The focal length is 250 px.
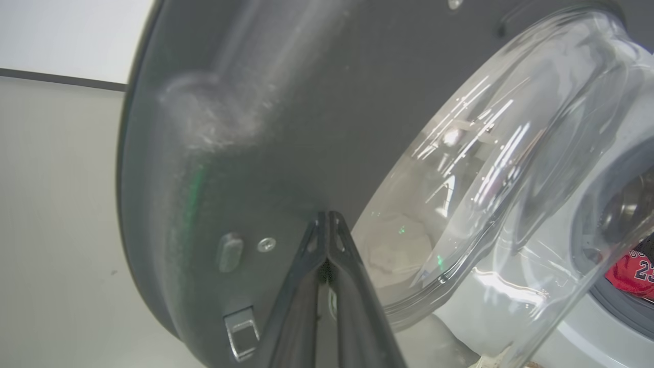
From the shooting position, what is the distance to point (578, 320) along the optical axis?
413mm

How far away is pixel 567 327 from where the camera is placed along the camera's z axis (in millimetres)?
422

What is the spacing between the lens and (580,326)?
0.414 meters

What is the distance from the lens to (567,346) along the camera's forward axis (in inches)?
16.64
